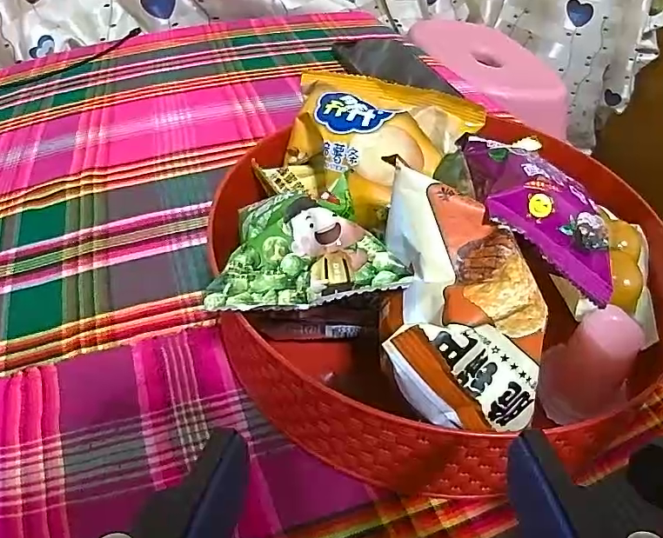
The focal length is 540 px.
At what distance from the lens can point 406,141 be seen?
22.4cm

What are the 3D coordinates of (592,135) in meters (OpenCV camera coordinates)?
(0.541, -0.291, 1.007)

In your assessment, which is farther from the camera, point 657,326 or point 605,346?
point 657,326

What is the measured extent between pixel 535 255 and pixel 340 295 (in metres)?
0.071

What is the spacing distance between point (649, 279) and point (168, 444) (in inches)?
9.16

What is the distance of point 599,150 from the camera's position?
1051 mm

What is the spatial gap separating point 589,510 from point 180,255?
24.4 centimetres

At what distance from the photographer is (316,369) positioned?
220 mm

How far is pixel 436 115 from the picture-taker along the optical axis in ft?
0.768

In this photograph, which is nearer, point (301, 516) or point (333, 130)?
point (301, 516)

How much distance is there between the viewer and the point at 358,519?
7.01 inches

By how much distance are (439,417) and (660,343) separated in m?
0.118

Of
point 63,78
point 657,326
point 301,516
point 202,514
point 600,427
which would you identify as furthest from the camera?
point 63,78

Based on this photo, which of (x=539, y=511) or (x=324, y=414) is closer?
(x=539, y=511)

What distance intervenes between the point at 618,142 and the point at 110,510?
1.127 metres

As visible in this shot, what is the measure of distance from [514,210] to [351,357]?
0.095 metres

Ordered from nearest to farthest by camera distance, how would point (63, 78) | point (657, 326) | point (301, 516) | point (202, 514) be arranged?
point (202, 514) → point (301, 516) → point (657, 326) → point (63, 78)

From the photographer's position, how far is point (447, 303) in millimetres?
150

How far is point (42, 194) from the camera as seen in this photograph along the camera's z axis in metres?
0.324

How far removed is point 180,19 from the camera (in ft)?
2.109

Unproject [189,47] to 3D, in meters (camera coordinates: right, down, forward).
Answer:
(-0.158, -0.243, 0.536)

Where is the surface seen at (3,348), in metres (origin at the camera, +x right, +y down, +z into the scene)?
(-0.164, 0.037, 0.228)

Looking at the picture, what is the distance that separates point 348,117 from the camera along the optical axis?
0.229m
